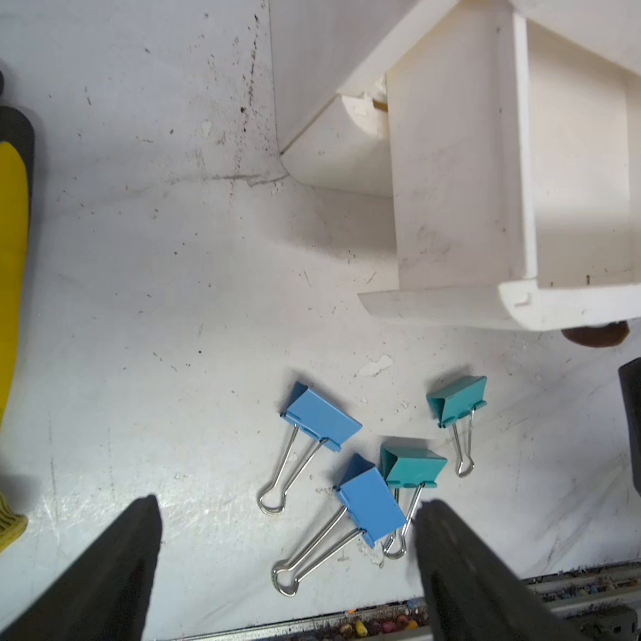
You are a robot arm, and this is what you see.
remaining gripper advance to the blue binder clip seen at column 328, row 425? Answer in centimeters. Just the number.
12.6
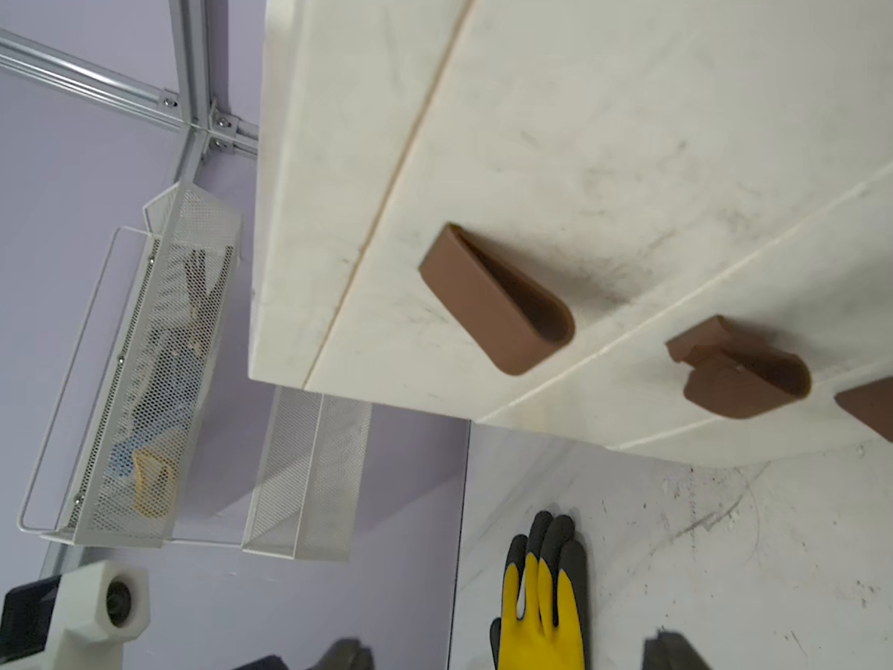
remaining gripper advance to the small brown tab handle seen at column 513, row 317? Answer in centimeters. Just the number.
4.7
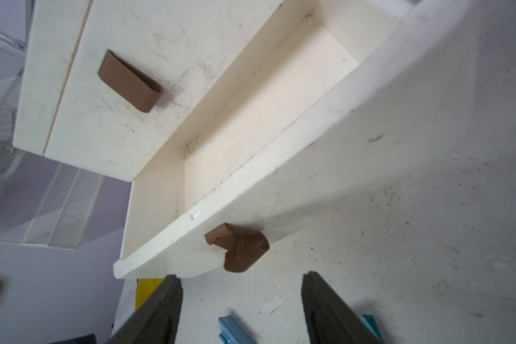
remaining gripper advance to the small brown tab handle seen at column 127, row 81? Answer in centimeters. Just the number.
8.0
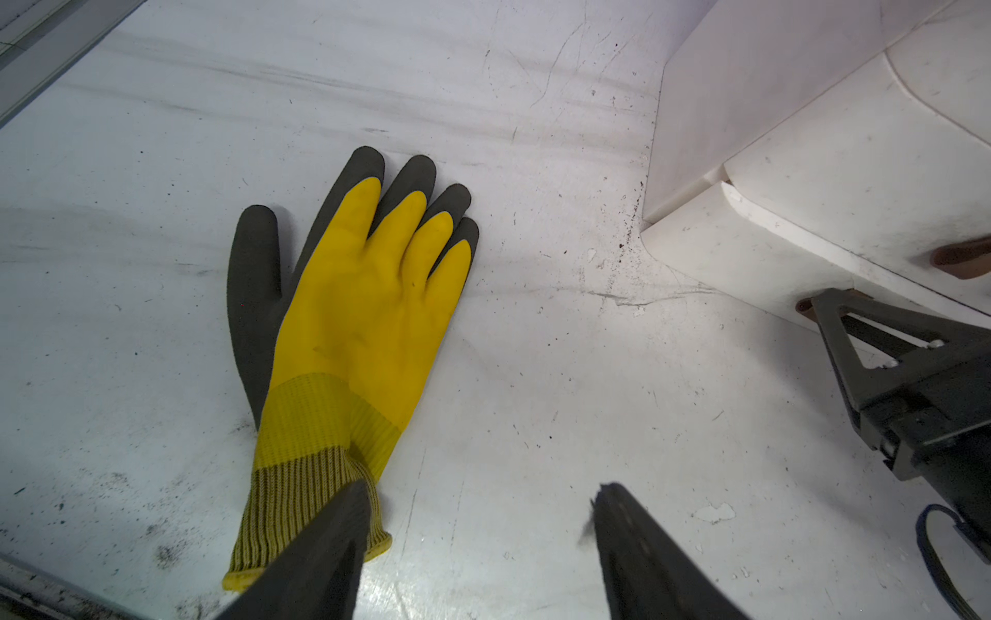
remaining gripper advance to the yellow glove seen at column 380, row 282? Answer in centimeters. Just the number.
12.5
